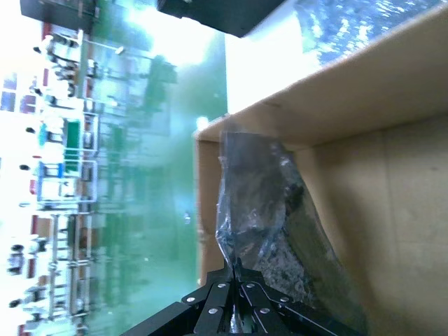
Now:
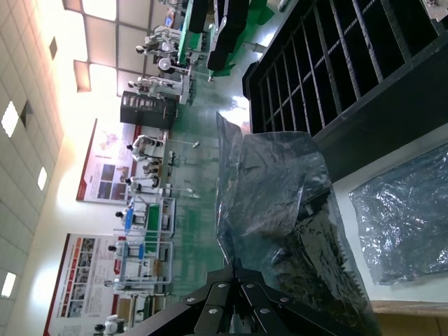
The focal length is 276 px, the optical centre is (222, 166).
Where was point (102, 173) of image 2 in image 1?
[3, 82]
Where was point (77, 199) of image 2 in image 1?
out of view
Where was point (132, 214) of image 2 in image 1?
[47, 130]
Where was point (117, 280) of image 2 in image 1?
[34, 200]
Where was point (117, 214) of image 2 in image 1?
[27, 130]
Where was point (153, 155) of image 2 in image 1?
[66, 58]
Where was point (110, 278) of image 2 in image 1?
[25, 198]
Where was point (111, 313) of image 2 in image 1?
[30, 233]
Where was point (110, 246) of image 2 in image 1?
[22, 165]
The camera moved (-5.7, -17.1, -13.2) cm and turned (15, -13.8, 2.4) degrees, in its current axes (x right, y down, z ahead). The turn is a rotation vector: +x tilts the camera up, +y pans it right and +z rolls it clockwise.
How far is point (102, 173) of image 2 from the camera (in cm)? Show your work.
Match in image 1: (3, 82)
Lens distortion: small
Corrected for the turn = (3, 82) rotated by (-15, 13.8, -2.4) degrees = (100, 169)
Disparity in y = 169 − 173 = -4 px, too small to triangulate
Estimated depth ≈ 705.8 cm
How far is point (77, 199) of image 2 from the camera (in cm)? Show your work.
Match in image 1: out of view, so can't triangulate
Estimated depth ≈ 677.6 cm
